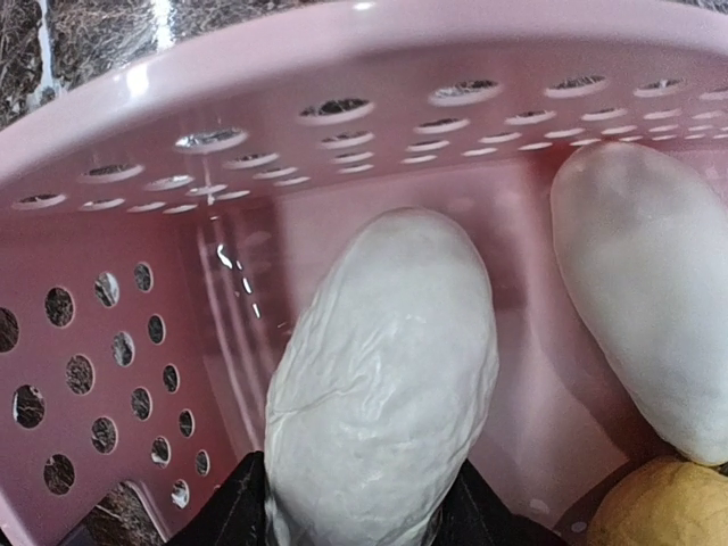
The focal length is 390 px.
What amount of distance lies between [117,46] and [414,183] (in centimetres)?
11.4

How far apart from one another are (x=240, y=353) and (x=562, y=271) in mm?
100

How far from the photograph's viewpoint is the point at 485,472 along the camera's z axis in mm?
122

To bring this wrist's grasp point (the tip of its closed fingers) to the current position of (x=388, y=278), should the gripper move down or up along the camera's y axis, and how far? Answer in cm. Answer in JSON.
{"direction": "up", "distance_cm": 5.1}

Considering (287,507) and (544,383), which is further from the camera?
(544,383)

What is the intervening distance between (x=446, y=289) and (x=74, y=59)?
15.0 centimetres

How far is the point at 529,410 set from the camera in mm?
117

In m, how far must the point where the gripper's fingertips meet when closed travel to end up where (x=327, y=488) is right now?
0.030

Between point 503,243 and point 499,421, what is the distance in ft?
0.194

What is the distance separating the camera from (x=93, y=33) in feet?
0.336

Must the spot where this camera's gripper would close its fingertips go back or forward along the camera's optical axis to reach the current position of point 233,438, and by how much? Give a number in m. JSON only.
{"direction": "forward", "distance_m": 0.029}

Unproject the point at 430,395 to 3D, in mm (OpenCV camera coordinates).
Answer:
(14, 22, 66)

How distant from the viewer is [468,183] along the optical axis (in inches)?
4.16

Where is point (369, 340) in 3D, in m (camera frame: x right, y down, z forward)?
(0.003, 0.012, 0.069)

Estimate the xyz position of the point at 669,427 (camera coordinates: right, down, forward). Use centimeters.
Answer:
(9.5, 4.6, 8.4)

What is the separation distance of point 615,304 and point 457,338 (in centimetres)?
5.1

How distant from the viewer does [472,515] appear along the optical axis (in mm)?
65

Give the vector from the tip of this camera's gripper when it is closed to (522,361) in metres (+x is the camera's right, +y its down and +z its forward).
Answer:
(0.053, -0.024, 0.021)

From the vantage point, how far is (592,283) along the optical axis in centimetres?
9.0

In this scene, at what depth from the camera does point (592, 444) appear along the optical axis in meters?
0.118

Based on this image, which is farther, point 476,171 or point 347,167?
point 476,171

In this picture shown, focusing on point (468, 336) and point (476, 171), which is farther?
point (476, 171)

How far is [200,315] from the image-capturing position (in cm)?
11.6

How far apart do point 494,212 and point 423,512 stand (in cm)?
8.1

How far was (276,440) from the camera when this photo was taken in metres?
0.073
